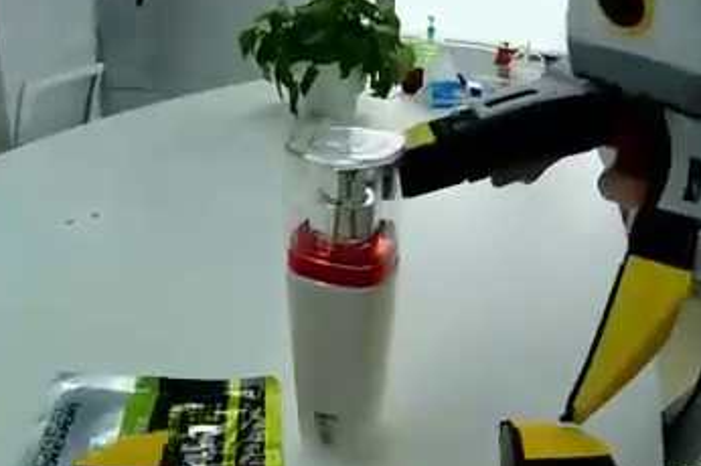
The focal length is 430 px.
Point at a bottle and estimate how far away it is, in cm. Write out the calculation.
Position in the image: (341, 248)
Opposite edges: (287, 289), (395, 293)
Apparent size = √((395 − 287)² + (293 − 289)²) = 108 px
True size ≈ 4.1 cm
Distance from the camera = focal length × true size / apparent size = 430 × 4.1 / 108 = 16.3 cm
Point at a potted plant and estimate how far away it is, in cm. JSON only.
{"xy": [333, 45], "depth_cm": 80.5}
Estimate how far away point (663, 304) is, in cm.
10.6
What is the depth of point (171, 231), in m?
0.439
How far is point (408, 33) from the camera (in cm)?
224.3
